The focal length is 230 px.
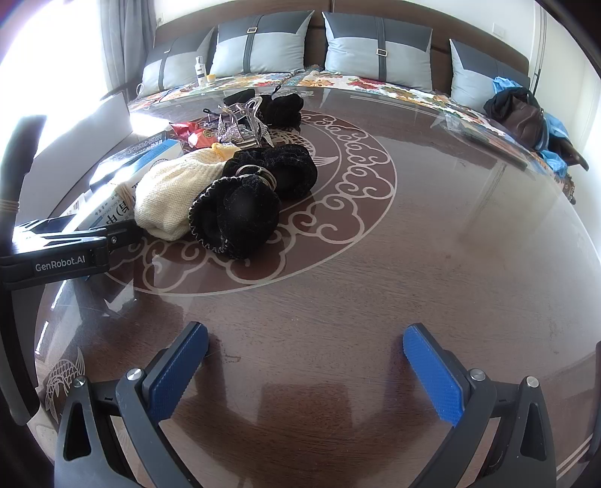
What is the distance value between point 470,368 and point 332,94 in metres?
0.489

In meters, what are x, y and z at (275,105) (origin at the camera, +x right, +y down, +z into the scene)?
(-0.035, -0.183, 0.233)

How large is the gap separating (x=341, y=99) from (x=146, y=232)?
1.288 ft

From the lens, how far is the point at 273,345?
0.111 metres

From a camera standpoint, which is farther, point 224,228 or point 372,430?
point 224,228

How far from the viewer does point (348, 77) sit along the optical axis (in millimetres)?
825

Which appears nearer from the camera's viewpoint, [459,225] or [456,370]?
[456,370]

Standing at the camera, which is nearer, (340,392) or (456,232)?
(340,392)

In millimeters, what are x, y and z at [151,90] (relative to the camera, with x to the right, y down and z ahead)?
(-1015, -1110, 968)

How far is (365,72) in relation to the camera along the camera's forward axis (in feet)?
2.684

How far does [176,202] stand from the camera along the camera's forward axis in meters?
0.132

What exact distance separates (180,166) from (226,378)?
0.457 ft

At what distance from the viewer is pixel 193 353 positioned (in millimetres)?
90

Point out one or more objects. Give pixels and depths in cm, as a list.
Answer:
- round dark wood table (432, 263): 14.0 cm

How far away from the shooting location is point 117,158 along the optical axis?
18.1cm

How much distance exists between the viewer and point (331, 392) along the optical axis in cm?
9.7

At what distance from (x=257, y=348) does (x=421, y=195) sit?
7.05 inches

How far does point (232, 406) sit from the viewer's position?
3.59 inches
